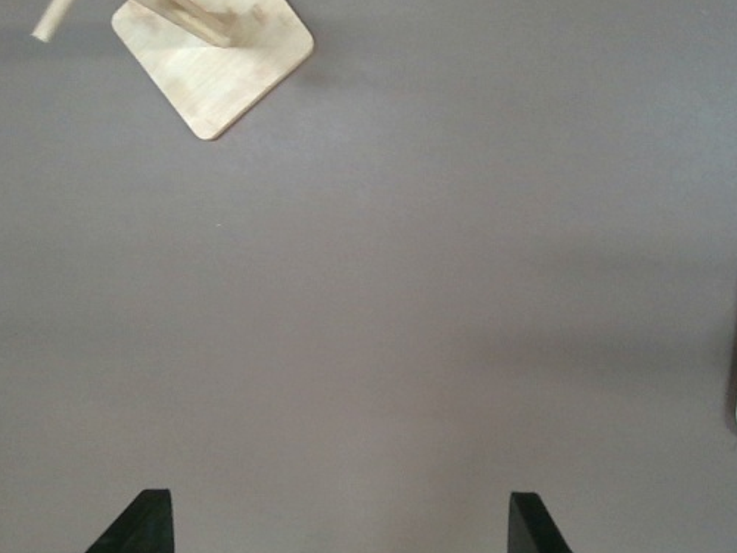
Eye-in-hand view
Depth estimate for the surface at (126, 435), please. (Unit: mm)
701 mm
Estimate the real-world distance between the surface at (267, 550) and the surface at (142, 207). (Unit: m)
0.446 m
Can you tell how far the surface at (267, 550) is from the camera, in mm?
704 mm
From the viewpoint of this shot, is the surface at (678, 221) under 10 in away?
no
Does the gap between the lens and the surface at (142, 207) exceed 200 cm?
no
